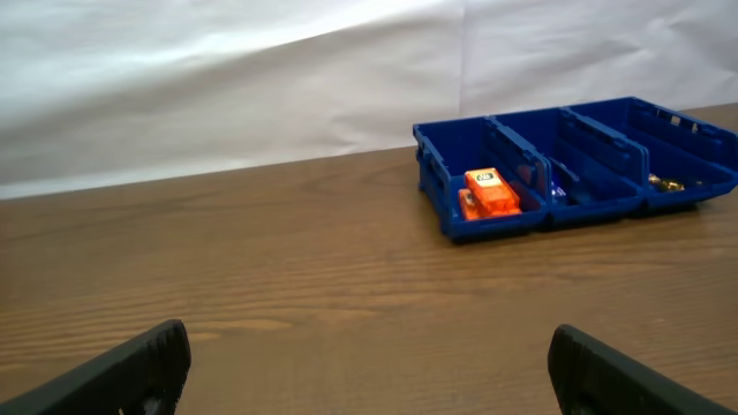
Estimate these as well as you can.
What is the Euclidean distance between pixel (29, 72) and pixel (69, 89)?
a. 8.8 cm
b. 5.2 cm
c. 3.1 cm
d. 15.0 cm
b
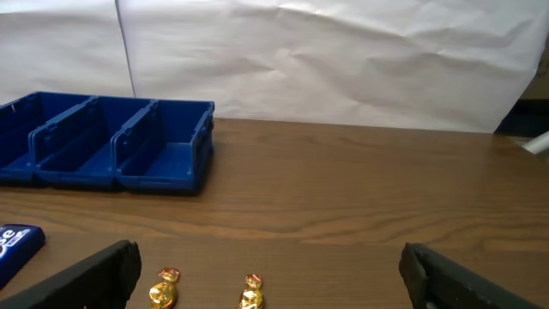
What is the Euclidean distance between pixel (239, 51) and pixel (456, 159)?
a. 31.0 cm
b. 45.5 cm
b
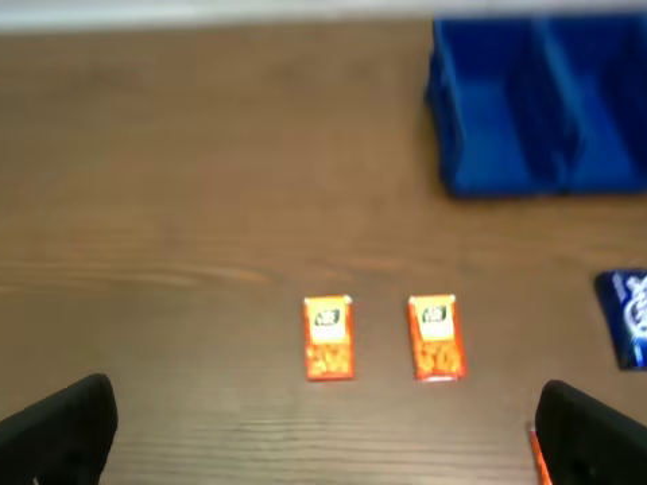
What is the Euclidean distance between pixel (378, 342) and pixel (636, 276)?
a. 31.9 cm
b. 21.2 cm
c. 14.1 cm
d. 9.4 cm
b
